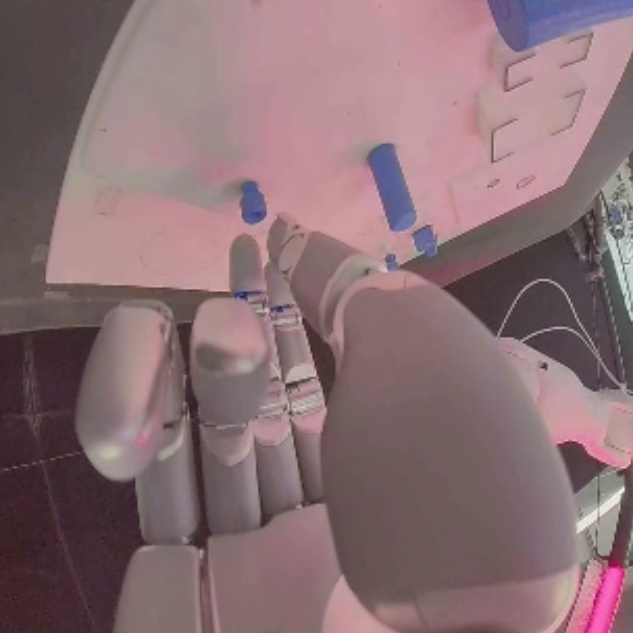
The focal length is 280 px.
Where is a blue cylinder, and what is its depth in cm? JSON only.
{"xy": [388, 173], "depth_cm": 14.2}
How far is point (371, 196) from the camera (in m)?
0.21
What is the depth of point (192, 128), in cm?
9.9
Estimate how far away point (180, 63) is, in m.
0.07
